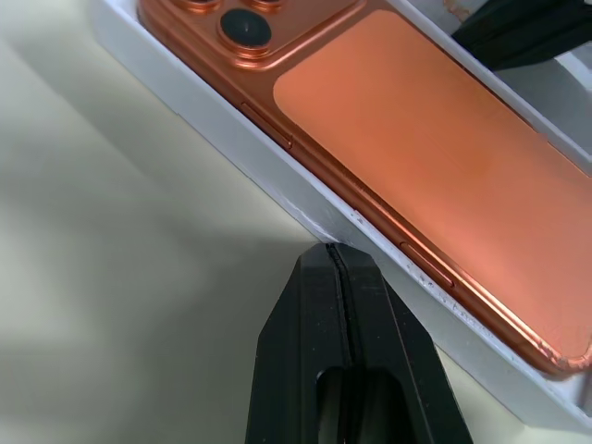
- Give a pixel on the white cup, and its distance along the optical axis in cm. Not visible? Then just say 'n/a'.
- n/a
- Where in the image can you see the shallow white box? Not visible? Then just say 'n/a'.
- (268, 175)
